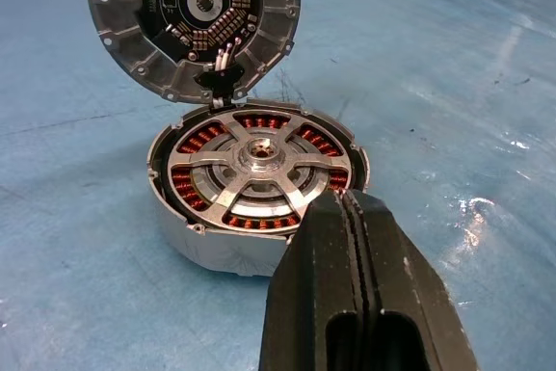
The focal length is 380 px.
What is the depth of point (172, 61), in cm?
16.9
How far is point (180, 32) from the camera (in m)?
0.167
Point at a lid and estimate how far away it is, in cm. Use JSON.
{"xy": [196, 14], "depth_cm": 16.7}
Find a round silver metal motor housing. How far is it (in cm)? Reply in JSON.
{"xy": [238, 171], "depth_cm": 16.3}
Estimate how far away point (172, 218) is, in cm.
13.9
